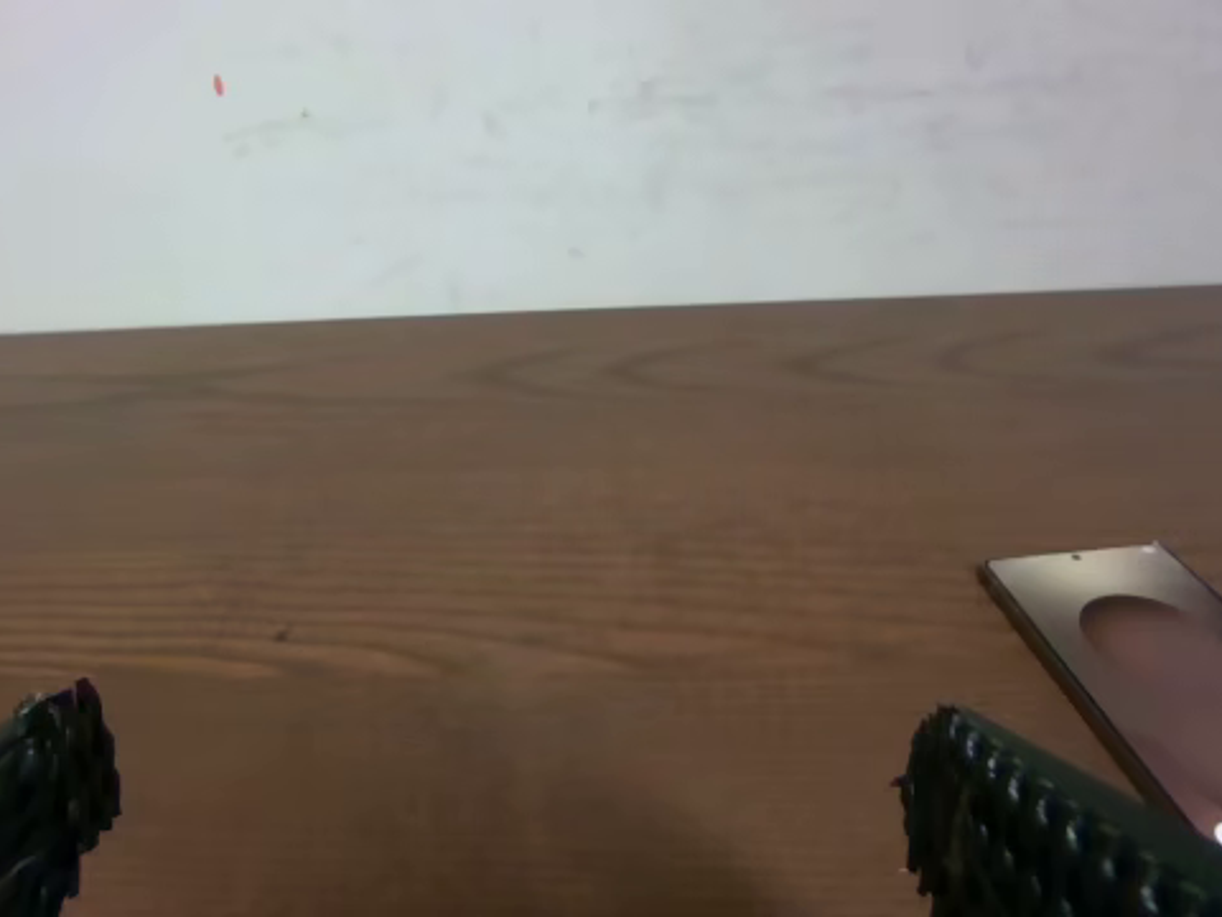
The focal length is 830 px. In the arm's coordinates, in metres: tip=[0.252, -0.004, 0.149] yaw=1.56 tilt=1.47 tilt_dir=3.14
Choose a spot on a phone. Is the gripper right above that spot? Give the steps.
Phone: pixel (1200, 704)
Where the gripper would land: below the picture
Error right in the picture ≈ 0.227 m
Error up in the picture ≈ 0.128 m
Picture right, in the arm's axes = (cos(yaw), sin(yaw)) = (cos(1.56), sin(1.56)) = (0.011, 1.000)
Picture up, in the arm's axes = (-sin(yaw), cos(yaw)) = (-1.000, 0.011)
Move = error right * picture right + error up * picture up = 0.227 * (0.011, 1.000) + 0.128 * (-1.000, 0.011) = (-0.126, 0.228) m
Goal = tip + move = (0.252, -0.004) + (-0.126, 0.228) = (0.126, 0.224) m
Length of the move = sqrt((-0.126)^2 + 0.228^2) = 0.260 m
Lined up (within 0.02 m)? 0.260 >= 0.02, so no
